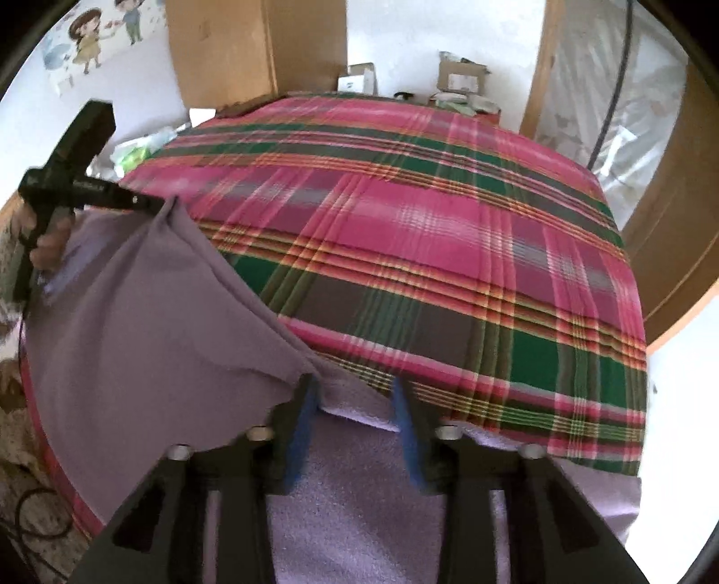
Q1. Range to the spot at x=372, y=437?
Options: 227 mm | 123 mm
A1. 123 mm

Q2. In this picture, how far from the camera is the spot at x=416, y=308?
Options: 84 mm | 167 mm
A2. 167 mm

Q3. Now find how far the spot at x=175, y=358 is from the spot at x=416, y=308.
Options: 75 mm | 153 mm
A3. 153 mm

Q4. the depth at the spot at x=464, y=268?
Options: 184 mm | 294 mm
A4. 184 mm

